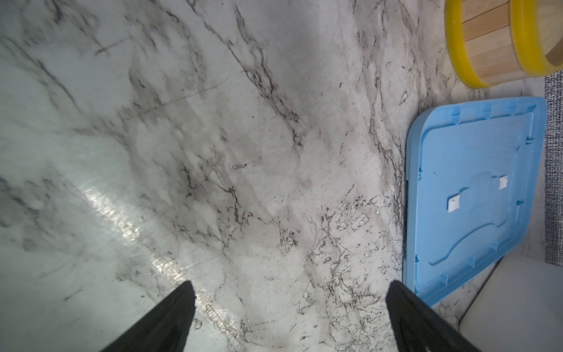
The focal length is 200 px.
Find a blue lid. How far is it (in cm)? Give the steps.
Pixel: (476, 143)
Opposite edges: (472, 277), (477, 101)
Size in the image = √((477 - 472)² + (277 - 101)²) = 176 px
True size ≈ 24.9 cm
Depth = focal length × true size / size in the image = 200 × 24.9 / 176 = 28.3 cm
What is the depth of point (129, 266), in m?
0.13
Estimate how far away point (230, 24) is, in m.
0.13
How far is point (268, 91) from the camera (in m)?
0.15
